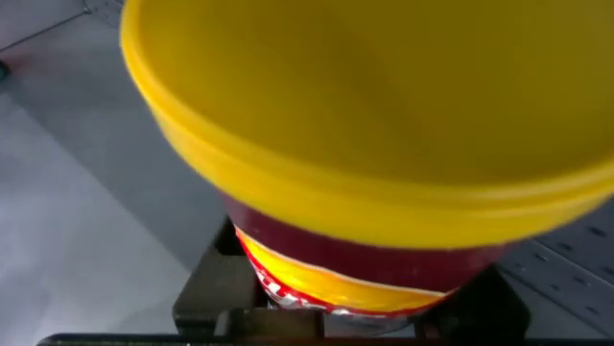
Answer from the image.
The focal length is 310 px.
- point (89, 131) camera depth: 12.9 inches
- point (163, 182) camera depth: 11.5 inches
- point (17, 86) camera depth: 14.5 inches
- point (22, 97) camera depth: 14.1 inches
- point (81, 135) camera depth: 12.8 inches
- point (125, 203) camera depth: 11.0 inches
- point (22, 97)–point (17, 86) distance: 0.9 inches
